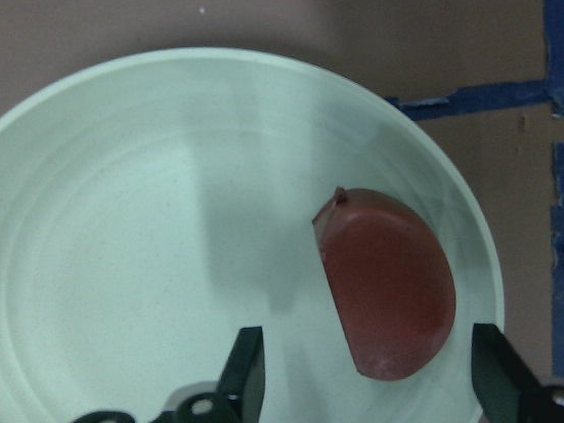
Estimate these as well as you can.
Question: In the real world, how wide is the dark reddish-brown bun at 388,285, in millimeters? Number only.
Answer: 38

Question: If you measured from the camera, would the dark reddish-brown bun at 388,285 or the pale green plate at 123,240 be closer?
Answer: dark reddish-brown bun

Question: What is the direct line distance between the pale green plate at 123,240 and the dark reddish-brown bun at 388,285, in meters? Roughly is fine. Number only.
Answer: 0.10

